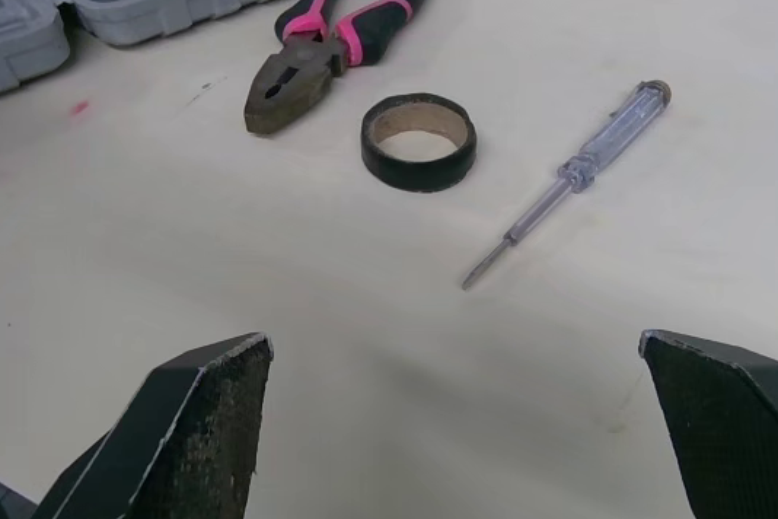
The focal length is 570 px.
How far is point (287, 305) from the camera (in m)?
0.171
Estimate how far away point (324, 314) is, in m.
0.170
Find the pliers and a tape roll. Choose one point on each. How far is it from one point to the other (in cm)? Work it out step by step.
Pliers: at (293, 79), depth ≈ 22.2 cm
Tape roll: at (429, 112), depth ≈ 21.8 cm
Gap in the image plane ≈ 5.5 cm
Depth gap = 22.2 - 21.8 = 0.4 cm
Distance = √(gap in the image plane² + depth gap²) = √(5.5² + 0.4²) = 5.5 cm
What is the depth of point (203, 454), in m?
0.070
